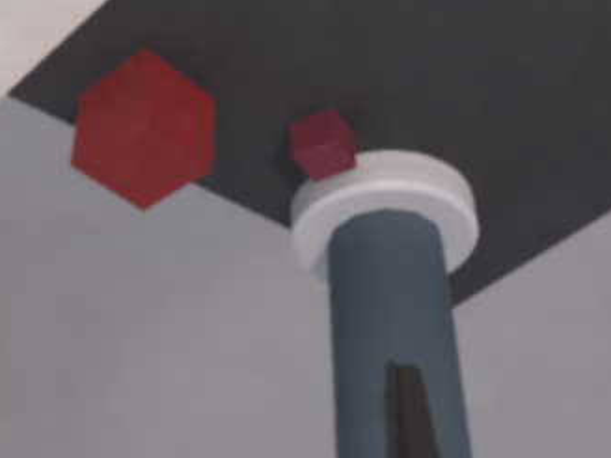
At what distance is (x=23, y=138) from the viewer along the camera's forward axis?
1822mm

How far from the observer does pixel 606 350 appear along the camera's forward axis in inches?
95.61

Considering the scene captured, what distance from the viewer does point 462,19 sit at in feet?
1.437

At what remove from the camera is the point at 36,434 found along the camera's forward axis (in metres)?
2.672

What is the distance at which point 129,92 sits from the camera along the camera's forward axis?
0.435m

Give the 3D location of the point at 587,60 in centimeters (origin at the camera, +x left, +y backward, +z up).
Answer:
(-12.0, -45.8, 7.2)

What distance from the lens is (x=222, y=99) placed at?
47.0 cm

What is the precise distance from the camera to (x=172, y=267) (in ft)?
6.987

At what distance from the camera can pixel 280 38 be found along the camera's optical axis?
1.452ft
